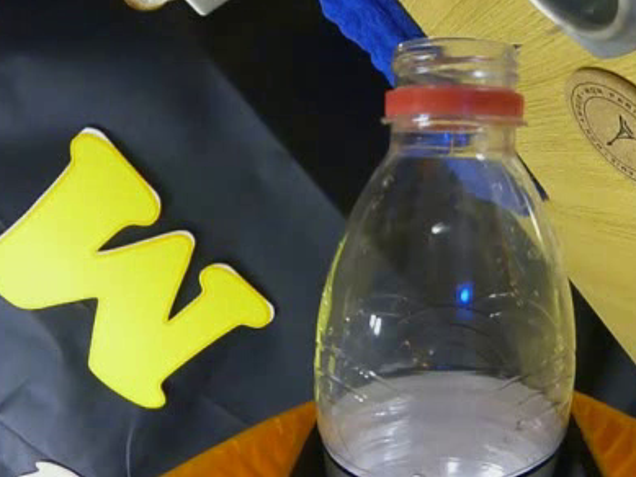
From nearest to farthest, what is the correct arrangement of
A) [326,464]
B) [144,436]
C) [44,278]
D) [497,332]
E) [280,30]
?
[497,332]
[326,464]
[280,30]
[44,278]
[144,436]

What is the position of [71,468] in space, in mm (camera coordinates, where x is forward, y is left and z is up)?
(788, 481, -477)

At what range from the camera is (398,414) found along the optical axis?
3.99 inches

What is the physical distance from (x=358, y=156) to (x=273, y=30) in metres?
0.199

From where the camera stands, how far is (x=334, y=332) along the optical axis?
11.1 cm

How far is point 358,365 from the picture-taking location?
0.346 feet

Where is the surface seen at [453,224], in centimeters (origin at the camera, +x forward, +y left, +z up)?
(10.0, -2.7, 0.3)

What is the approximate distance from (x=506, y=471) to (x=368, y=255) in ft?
0.205

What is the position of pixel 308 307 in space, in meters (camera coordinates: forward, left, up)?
(0.666, 0.015, -0.102)

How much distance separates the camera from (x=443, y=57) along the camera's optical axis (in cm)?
9.8

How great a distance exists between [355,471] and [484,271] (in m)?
0.060

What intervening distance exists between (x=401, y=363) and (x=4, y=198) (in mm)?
689

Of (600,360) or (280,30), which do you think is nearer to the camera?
(280,30)

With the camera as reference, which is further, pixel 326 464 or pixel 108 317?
pixel 108 317

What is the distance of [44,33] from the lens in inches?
20.98

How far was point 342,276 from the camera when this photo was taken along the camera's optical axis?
112 mm

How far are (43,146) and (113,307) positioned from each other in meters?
0.255

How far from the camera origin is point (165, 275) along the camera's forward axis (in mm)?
655

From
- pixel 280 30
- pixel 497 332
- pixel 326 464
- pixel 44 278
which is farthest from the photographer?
pixel 44 278

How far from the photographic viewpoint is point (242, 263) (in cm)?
65.2

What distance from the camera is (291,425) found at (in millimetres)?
133

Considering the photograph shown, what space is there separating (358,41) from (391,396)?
1.812 feet
